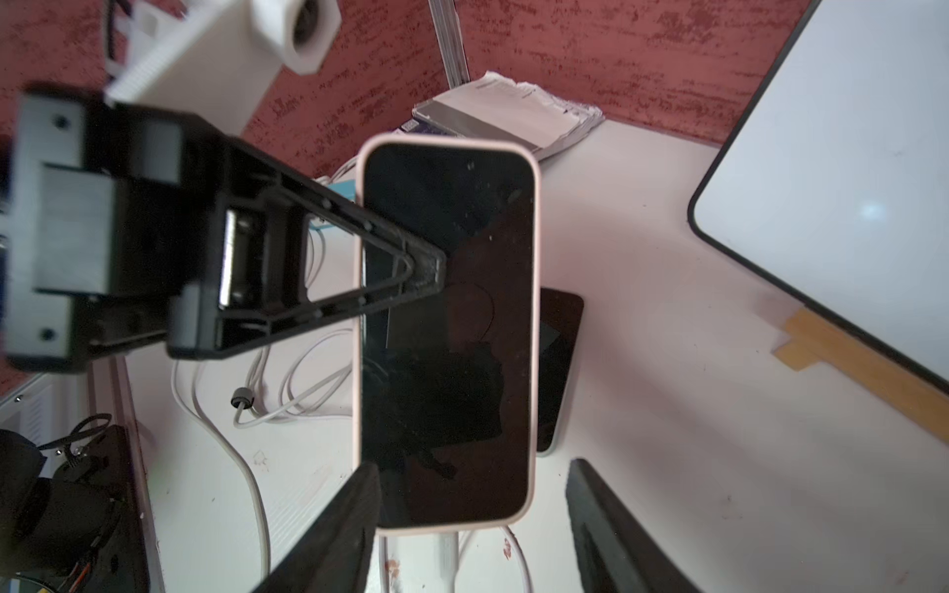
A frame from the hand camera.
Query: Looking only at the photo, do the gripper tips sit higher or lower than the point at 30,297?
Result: Lower.
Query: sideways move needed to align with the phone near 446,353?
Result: Left: 1.0 cm.
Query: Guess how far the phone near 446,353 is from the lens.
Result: 13.6 cm.
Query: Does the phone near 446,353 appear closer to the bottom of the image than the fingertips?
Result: No.
